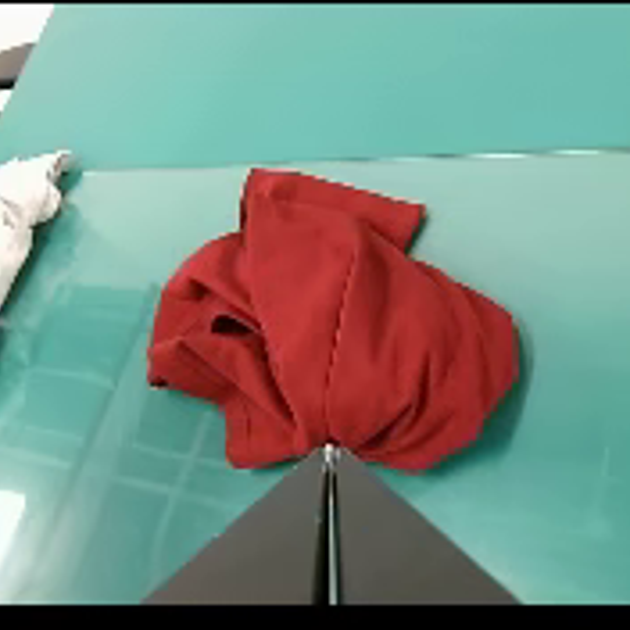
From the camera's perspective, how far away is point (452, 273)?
0.634 metres

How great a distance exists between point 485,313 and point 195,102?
485 mm

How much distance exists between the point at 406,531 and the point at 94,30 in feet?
3.582

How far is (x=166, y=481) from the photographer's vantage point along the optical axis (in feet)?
2.153

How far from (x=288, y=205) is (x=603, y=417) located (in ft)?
0.957

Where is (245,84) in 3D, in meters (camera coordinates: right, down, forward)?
(-0.074, -0.245, 0.882)

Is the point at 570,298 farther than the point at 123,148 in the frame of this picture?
No

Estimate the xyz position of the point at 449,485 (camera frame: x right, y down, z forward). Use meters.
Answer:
(0.090, 0.114, 0.548)

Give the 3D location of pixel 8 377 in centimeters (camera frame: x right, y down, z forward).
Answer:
(-30.6, 6.3, 81.1)

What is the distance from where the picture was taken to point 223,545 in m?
0.120

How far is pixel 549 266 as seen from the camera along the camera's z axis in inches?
23.62

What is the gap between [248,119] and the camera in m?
0.848

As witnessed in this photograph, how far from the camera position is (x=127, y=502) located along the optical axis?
66.3cm

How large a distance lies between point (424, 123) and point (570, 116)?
127 millimetres

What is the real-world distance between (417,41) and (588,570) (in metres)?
0.519

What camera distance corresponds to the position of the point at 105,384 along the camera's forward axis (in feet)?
2.439

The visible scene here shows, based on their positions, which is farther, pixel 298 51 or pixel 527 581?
pixel 298 51

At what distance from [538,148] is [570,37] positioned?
0.384 feet

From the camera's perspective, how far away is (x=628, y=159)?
24.32 inches

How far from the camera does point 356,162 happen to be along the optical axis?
745 mm

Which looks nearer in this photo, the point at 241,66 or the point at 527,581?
the point at 527,581
